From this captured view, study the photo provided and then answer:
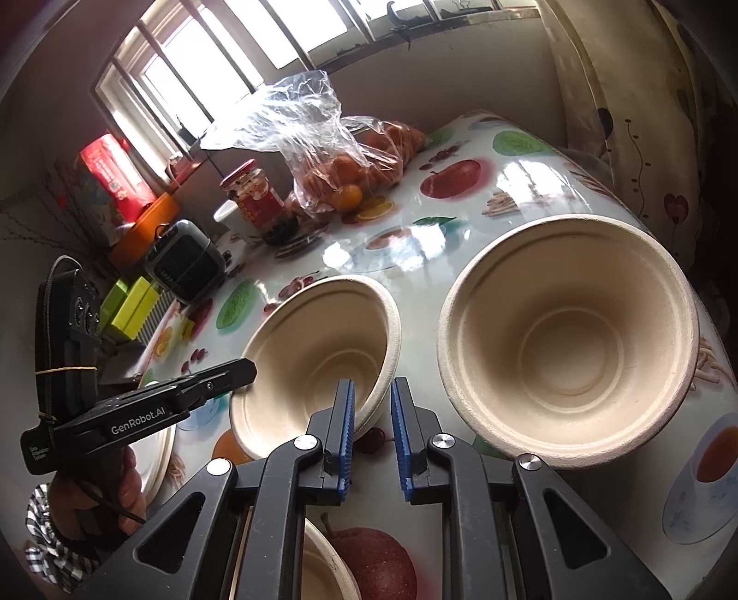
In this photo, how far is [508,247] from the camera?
14.6cm

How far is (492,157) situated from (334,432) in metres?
0.347

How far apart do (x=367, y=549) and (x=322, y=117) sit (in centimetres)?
50.4

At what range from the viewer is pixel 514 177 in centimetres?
24.6

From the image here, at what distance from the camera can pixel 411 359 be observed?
0.190 metres

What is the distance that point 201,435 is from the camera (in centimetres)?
24.0

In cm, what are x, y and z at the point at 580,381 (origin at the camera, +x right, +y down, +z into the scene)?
(11.4, 3.7, 11.9)

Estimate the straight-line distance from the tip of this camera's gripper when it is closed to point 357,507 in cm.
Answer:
8.0

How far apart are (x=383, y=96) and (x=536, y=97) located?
12.73 inches

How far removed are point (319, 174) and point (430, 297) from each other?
9.81 inches

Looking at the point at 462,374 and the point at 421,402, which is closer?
the point at 462,374

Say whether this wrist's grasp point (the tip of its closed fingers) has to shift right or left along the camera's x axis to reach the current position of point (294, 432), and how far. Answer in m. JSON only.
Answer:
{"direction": "left", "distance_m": 0.052}

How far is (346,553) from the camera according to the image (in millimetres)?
122

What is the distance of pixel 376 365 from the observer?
0.618ft

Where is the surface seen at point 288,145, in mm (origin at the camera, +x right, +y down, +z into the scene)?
(-121, -253, 361)

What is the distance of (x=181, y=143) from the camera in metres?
0.555

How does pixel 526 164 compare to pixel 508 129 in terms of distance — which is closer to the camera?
pixel 526 164

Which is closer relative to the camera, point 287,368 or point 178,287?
point 287,368

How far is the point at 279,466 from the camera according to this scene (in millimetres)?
66

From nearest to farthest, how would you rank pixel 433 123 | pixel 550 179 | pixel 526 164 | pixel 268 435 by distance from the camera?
pixel 268 435 → pixel 550 179 → pixel 526 164 → pixel 433 123

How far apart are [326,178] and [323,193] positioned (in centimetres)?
2.2

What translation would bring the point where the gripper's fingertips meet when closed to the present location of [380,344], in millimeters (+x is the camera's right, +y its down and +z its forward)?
(6, -16, 56)

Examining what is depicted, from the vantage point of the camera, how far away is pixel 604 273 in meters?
0.116

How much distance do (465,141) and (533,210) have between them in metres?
0.212

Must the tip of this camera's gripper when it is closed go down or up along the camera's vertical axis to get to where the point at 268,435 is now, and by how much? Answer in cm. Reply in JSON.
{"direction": "down", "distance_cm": 4.2}

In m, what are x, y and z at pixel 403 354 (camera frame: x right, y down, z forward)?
(0.024, 0.029, 0.196)

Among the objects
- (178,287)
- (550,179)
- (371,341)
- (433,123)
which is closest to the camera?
(371,341)
